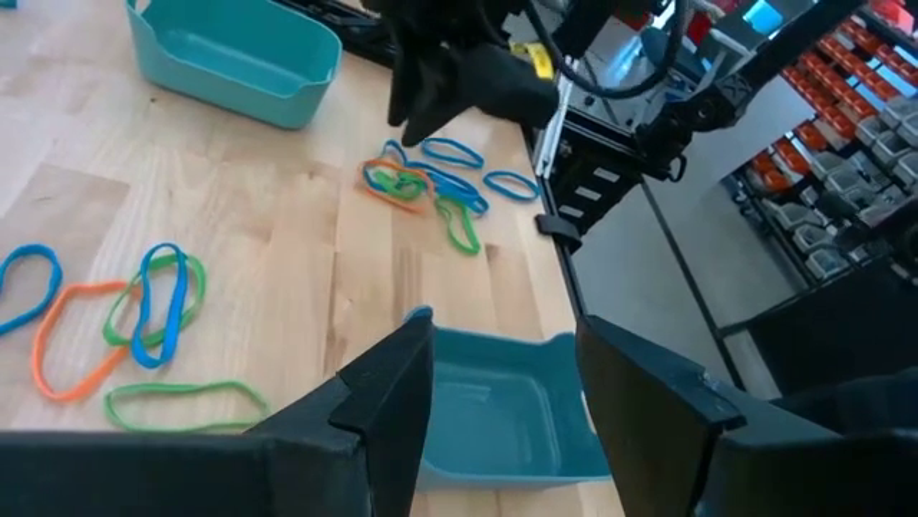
* **the teal basket located at (511, 438) gripper-relative location:** 2 cm right / 17 cm down / 17 cm forward
